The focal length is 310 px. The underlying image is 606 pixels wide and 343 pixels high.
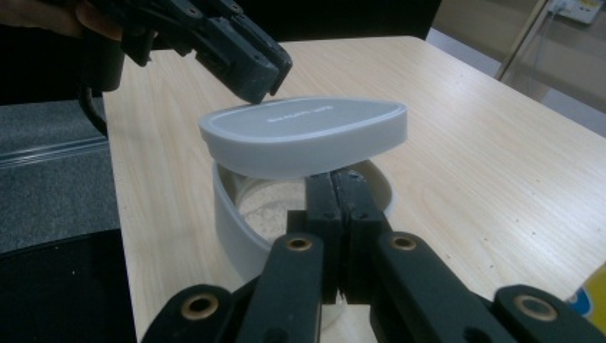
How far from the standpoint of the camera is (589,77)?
1196mm

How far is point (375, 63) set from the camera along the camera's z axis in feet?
1.689

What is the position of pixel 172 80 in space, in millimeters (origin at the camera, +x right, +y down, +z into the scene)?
(-165, -115, 392)

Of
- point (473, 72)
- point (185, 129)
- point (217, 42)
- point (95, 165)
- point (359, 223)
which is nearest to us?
point (359, 223)

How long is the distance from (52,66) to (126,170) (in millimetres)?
1375

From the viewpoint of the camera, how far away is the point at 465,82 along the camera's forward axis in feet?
1.660

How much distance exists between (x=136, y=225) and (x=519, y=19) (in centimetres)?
168.7

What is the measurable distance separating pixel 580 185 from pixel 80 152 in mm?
1435

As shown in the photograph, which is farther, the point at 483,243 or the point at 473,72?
the point at 473,72

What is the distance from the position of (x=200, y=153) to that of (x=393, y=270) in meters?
0.266

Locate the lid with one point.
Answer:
(305, 132)

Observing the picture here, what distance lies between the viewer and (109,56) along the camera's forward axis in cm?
19.8

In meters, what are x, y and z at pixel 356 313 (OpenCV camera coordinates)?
(0.035, 0.092, 0.200)

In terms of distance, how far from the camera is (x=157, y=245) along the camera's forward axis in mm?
221

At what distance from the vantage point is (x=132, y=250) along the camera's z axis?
215 mm

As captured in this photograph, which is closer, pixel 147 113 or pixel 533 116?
pixel 147 113

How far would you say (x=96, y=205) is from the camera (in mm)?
1013

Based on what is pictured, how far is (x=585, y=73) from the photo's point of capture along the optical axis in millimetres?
1204
